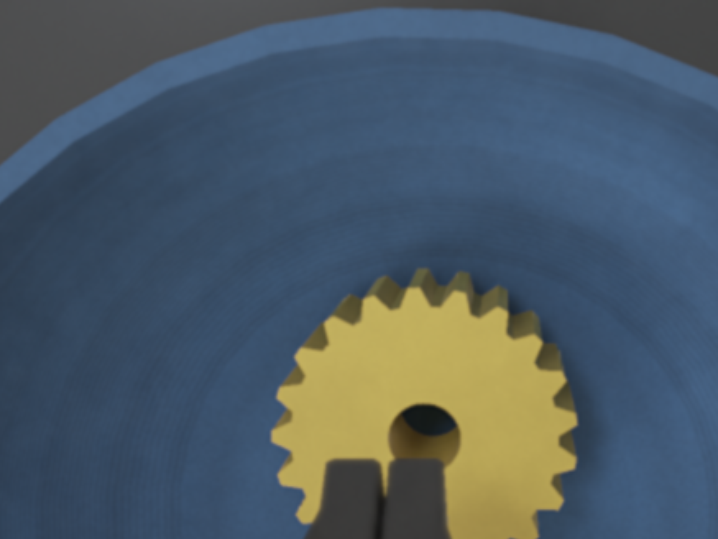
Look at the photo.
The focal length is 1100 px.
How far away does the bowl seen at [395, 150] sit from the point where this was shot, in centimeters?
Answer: Roughly 14.4 cm from the viewpoint.
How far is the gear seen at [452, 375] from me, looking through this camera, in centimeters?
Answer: Somewhere near 14.4 cm.
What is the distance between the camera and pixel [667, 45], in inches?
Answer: I'd estimate 6.0 in.
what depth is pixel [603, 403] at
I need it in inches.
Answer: The camera is 6.2 in from pixel [603, 403].
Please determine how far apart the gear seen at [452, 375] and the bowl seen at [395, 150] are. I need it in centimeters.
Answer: About 3.0 cm, straight-line.
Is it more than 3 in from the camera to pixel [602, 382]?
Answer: yes
